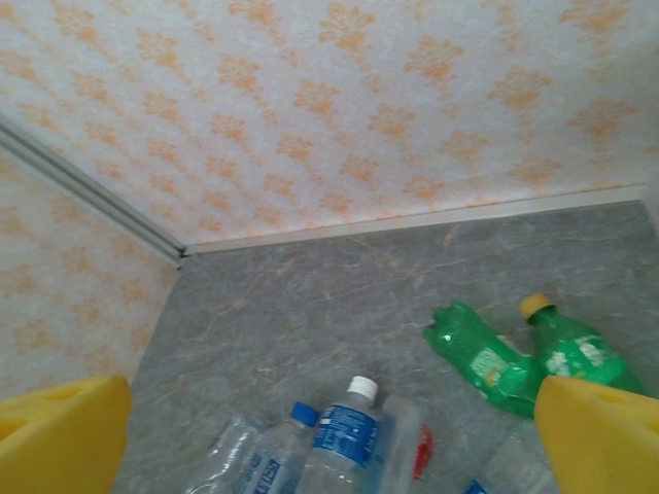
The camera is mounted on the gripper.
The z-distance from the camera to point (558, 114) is 427 mm.
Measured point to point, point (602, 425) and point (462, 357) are 348 mm apart.
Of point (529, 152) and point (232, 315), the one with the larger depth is point (232, 315).
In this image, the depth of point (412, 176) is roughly 555 mm.
